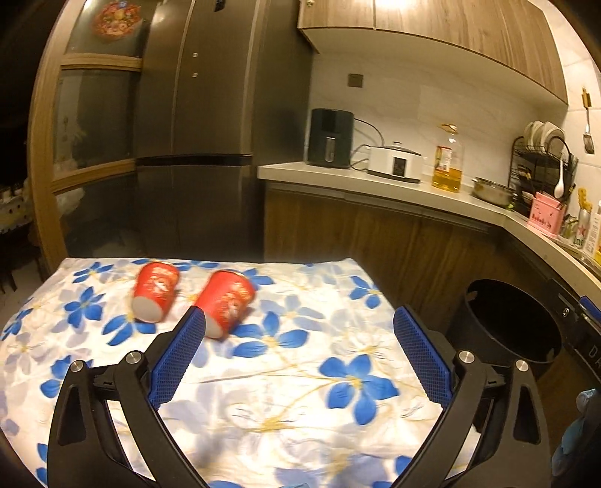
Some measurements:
How much depth separates the flowered tabletop at (286, 375) from the point at (490, 201), in centimeters?

63.2 centimeters

Estimate how far the flowered tabletop at (286, 375) lies from the point at (169, 97) in the physical scene. Measure in centimeters.

107.8 centimeters

depth check: the point at (333, 269) vs the point at (279, 228), which is farther

The point at (279, 228)

Camera distance of the point at (124, 210), in centimeters?

104.6 centimeters

Tell me how far it is between the point at (333, 269) and the point at (124, 210). Measure in centimeters.

122.9 centimeters

